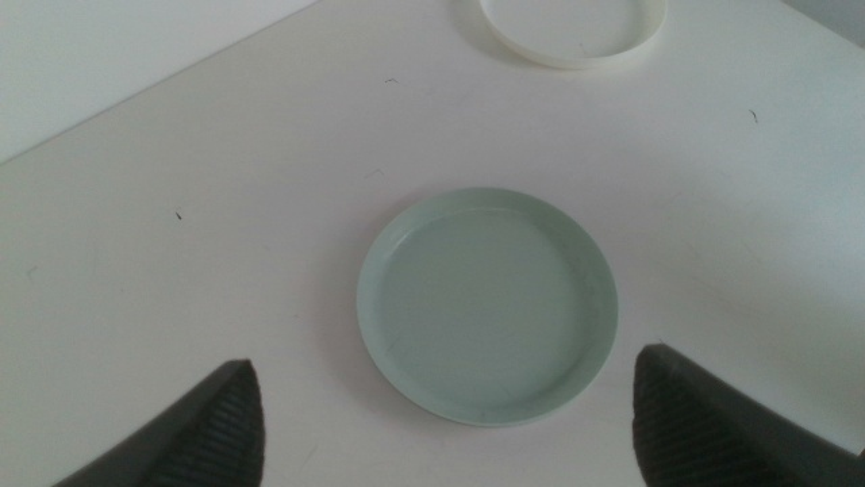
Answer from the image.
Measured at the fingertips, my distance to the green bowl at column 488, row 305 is 35.0 centimetres.
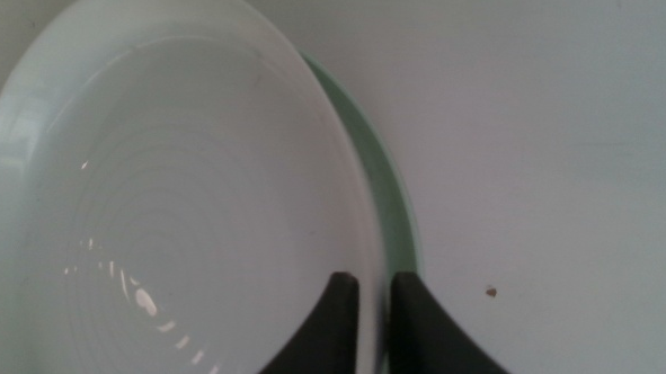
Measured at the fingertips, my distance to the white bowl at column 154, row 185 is 11.1 centimetres.
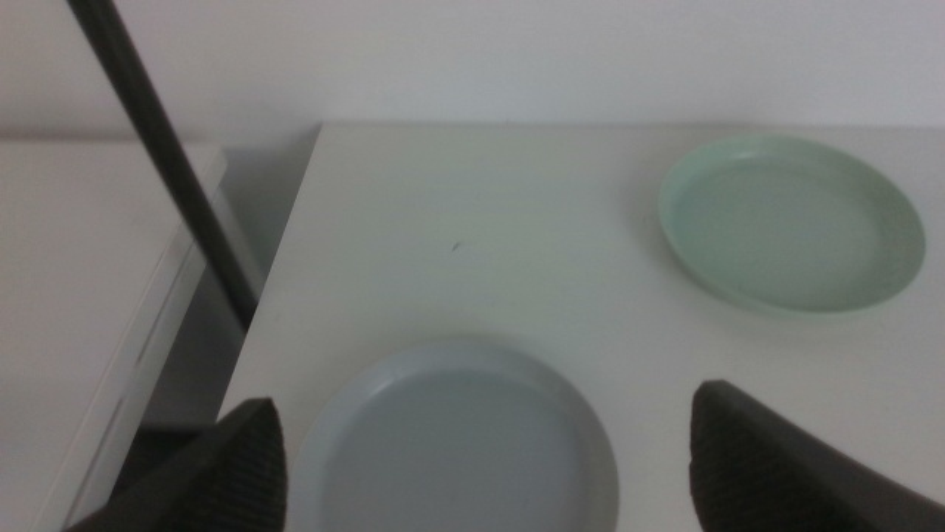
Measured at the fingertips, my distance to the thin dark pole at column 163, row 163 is 36.2 centimetres.
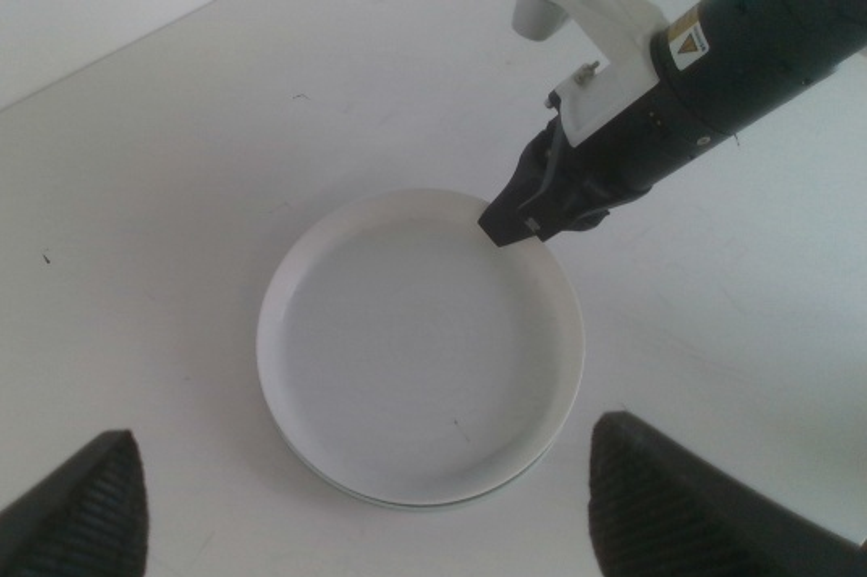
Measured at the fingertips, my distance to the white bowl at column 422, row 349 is 35.5 centimetres.
